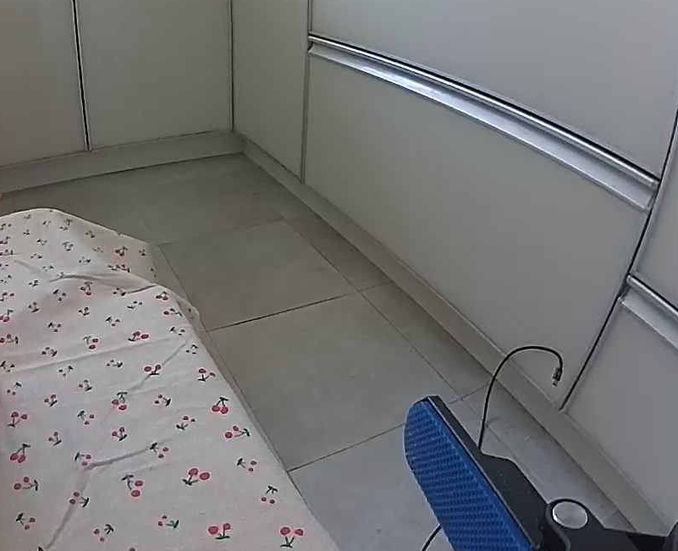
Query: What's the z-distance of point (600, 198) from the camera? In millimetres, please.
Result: 540 millimetres.
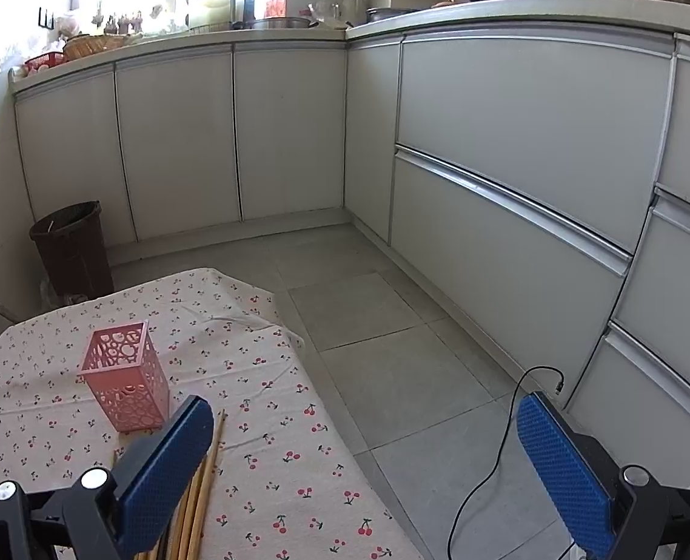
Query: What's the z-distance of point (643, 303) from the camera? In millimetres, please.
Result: 405 millimetres.
